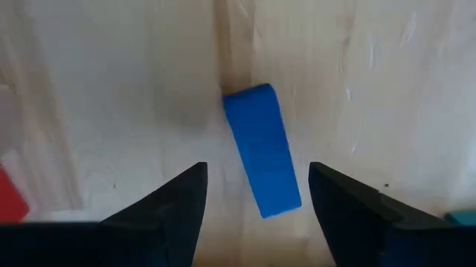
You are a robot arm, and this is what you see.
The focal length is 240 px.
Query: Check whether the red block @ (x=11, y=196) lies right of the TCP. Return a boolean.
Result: false
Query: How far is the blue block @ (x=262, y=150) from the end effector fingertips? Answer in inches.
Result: around 0.7 in
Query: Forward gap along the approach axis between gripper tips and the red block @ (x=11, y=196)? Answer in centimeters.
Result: around 1.2 cm
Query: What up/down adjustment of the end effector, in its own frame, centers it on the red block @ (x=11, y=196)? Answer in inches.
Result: down by 0.8 in
